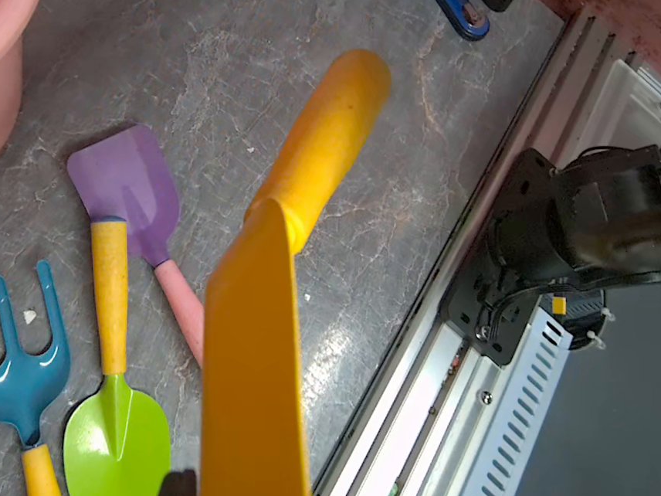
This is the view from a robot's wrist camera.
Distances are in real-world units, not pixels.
[request] I want to know how far pixel <314, 33> is from pixel <564, 76>. Round it. Write numbers in words.
[reply] twenty-nine centimetres
[request] Estimate the distance from the camera to pixel <39, 249>. Round it. Write numbers in words.
[reply] thirty-five centimetres
[request] Which is at less depth: pixel <115, 447> or pixel <223, 83>?
[reply] pixel <115, 447>
